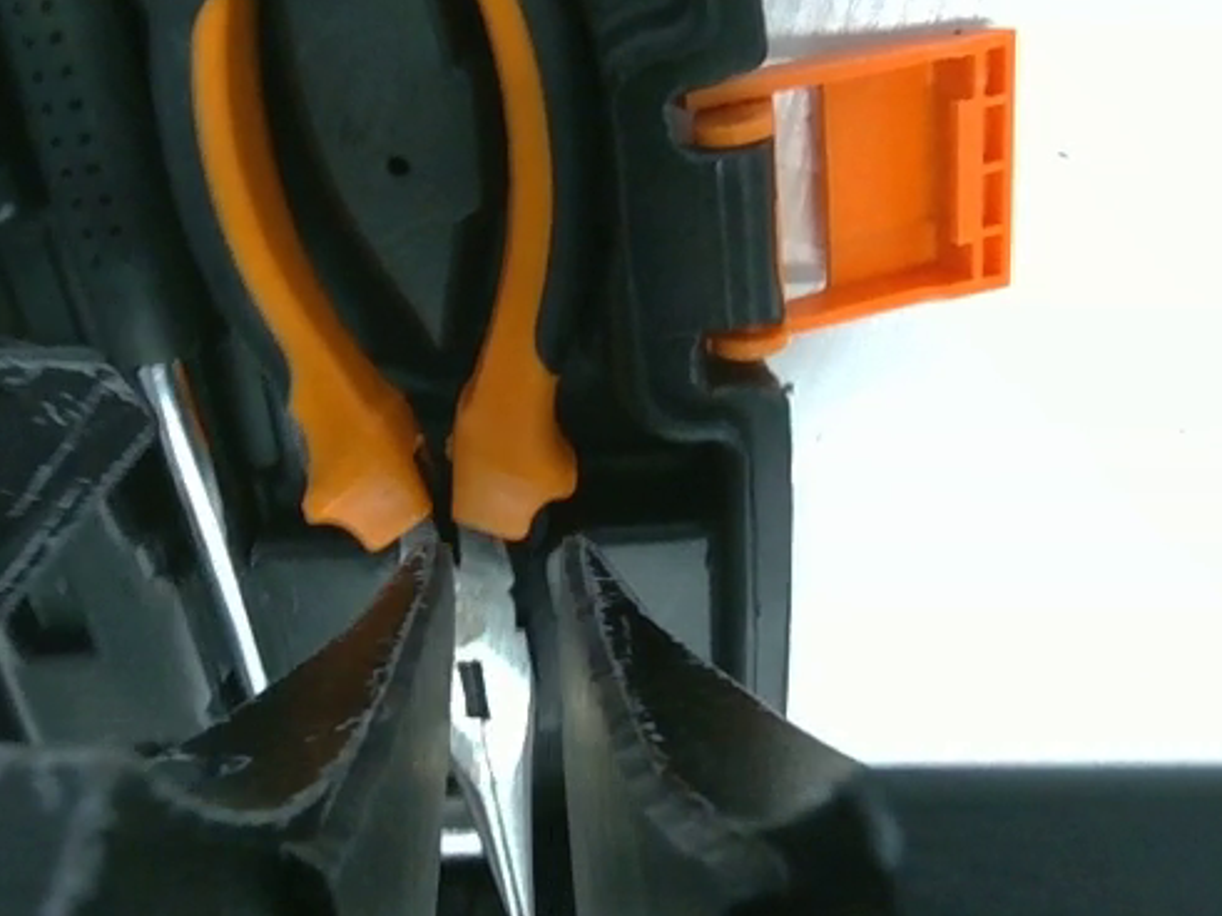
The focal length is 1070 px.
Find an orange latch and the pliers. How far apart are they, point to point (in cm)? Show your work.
Orange latch: at (889, 160), depth ~ 15.1 cm
Pliers: at (317, 377), depth ~ 14.9 cm
Difference in the image plane ~ 8.7 cm
Depth difference = 15.1 - 14.9 = 0.2 cm
Distance = sqrt(difference in the image plane**2 + depth difference**2) = sqrt(8.7**2 + 0.2**2) = 8.7 cm
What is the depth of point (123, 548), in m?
0.177
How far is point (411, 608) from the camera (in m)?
0.113
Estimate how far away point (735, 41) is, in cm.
12.2
